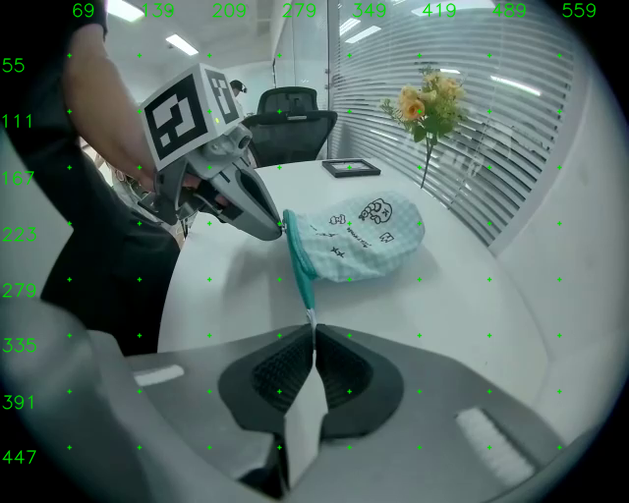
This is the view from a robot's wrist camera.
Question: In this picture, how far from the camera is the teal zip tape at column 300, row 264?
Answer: About 6.0 in

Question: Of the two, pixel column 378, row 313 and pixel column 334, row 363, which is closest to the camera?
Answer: Pixel column 334, row 363

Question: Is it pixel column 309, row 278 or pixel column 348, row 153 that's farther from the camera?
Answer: Pixel column 348, row 153

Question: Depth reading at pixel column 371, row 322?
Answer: About 6.1 in

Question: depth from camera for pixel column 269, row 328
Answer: About 6.0 in

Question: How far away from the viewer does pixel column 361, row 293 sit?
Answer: About 7.0 in

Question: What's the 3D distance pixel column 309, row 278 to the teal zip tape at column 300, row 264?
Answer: About 0.7 in

